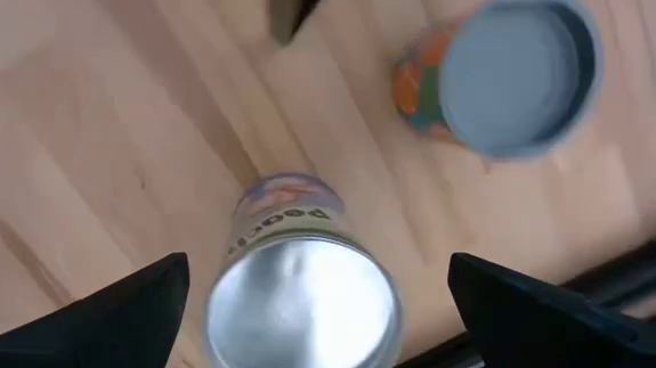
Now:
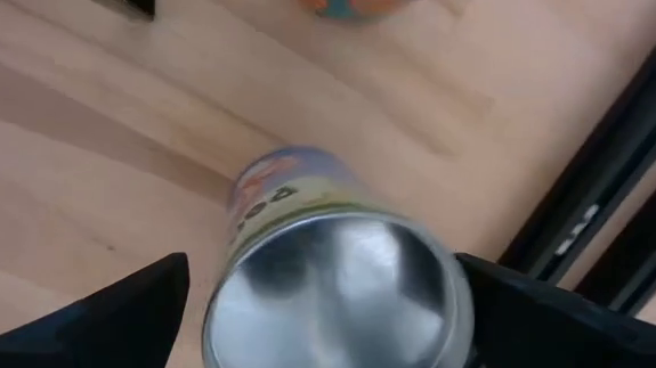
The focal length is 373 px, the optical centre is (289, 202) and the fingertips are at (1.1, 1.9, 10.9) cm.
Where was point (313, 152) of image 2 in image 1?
[333, 192]
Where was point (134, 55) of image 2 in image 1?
[258, 62]
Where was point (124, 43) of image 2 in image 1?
[257, 51]
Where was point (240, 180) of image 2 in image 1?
[270, 180]
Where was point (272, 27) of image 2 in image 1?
[362, 101]
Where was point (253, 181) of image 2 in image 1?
[288, 189]
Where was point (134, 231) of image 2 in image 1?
[168, 181]
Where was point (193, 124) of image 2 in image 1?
[261, 125]
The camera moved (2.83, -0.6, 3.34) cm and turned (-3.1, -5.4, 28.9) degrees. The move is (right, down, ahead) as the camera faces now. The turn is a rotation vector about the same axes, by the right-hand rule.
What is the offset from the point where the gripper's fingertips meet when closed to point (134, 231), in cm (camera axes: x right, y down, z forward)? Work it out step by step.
Same point in image 1: (168, 181)
Lens distortion: small
Corrected for the turn = (168, 181) rotated by (3.1, 5.4, -28.9) degrees = (204, 213)
Parallax in x = 204 - 134 = 70 px
Pixels from centre = 204 - 289 = -85 px
Depth = (focal length * move right - pixels from centre * move ahead) / parallax = (373 * 2.83 - (-85) * 3.34) / 70 = (1055.59 - (-283.9)) / 70 = 1339.49 / 70 = 19.1 cm
Right of the camera = (x - centre x) * depth / focal length = (134 - 289) * 19.1 / 373 = -7.9 cm
Down from the camera = (y - centre y) * depth / focal length = (231 - 202) * 19.1 / 373 = 1.5 cm
From the fingertips = (right, down, depth) - fingertips = (-7.9, 1.5, 19.1) - (1.1, 1.9, 10.9) = (-9.0, -0.4, 8.2) cm
Is that point where the fingertips would close? no
